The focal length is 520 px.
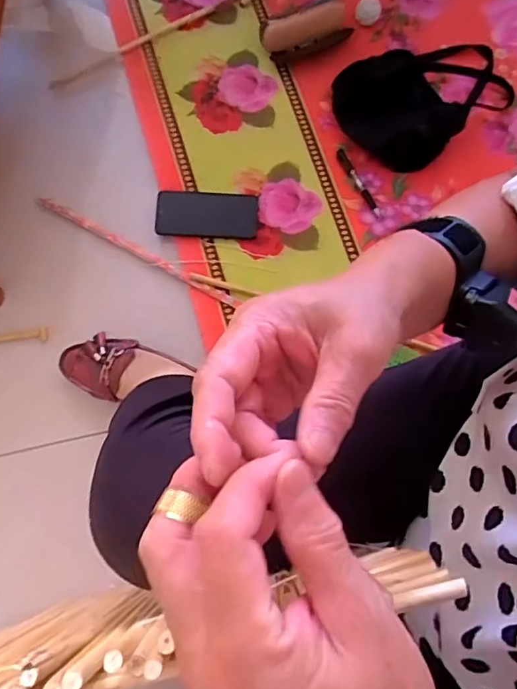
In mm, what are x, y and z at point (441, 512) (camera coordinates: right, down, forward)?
(130, 119, 380)

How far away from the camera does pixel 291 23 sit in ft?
2.71

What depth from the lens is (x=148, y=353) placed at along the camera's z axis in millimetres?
756

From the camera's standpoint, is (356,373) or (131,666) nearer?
(356,373)

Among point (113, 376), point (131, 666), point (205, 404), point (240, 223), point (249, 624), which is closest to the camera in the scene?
point (249, 624)

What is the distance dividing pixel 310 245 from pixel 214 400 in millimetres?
658

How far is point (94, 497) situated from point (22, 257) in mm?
557

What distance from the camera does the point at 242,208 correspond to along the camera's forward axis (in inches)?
32.46

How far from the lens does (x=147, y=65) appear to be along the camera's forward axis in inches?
33.51

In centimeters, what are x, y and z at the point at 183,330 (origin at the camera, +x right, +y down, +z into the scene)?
(-11.6, -2.2, 81.2)

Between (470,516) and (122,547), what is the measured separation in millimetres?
229

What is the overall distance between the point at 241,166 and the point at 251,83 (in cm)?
14.4

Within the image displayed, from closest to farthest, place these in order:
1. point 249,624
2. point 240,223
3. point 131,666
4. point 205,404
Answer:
1. point 249,624
2. point 205,404
3. point 131,666
4. point 240,223

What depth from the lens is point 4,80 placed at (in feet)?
2.73

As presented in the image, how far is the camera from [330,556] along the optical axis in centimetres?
18.1

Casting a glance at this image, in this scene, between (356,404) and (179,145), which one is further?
(179,145)

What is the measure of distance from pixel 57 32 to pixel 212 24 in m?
0.37

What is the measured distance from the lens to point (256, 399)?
9.14 inches

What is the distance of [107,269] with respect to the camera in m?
0.80

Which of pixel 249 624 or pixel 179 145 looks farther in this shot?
pixel 179 145

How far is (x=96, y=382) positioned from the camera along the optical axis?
2.410 feet

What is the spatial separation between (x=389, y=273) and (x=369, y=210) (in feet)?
1.95

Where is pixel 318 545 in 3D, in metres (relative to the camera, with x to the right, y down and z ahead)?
(0.020, 0.068, 0.182)
